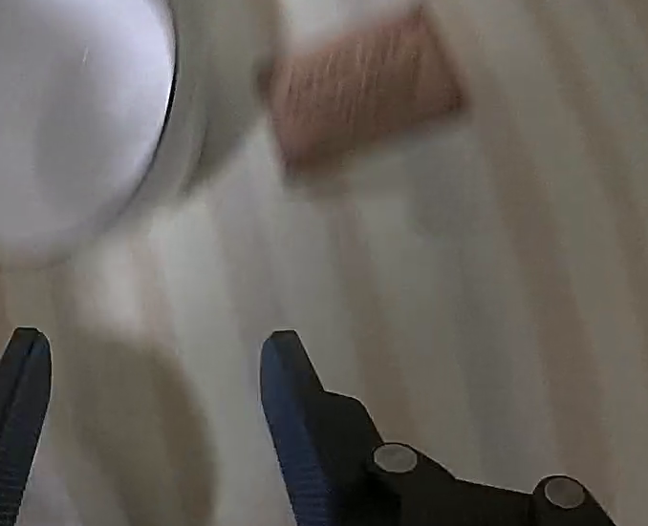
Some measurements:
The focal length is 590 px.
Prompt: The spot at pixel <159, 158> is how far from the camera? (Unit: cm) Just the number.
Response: 18.0

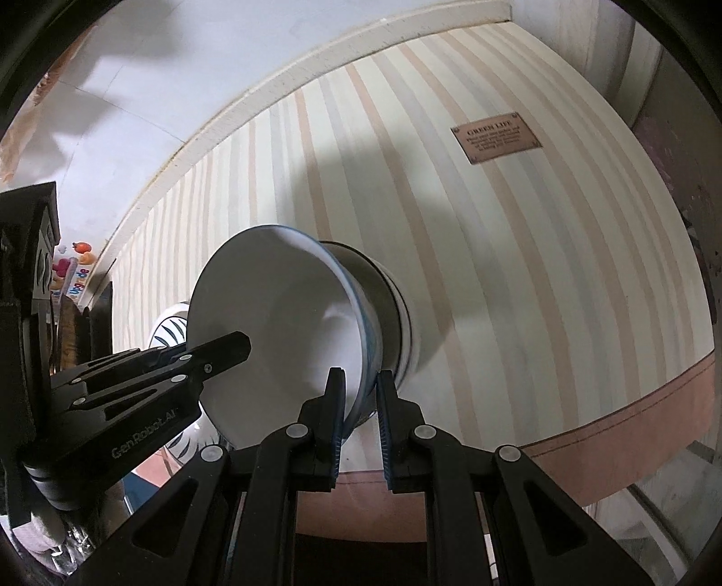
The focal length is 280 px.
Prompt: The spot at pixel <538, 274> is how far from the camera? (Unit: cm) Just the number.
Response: 17.6

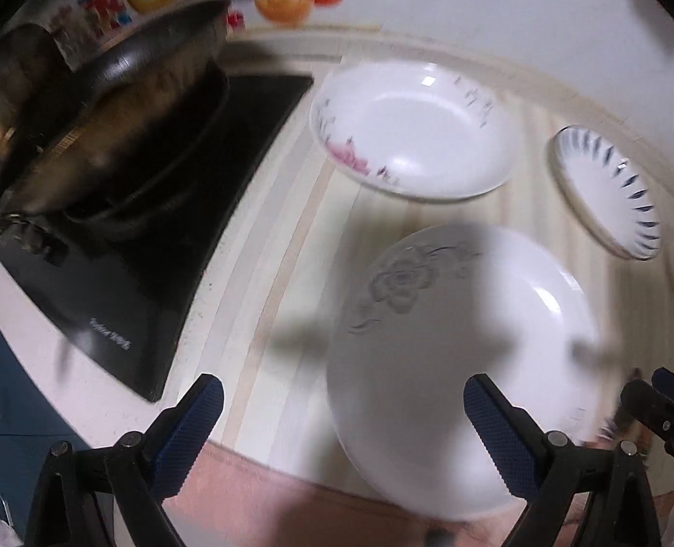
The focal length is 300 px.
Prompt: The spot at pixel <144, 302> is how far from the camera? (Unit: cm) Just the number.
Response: 20.9

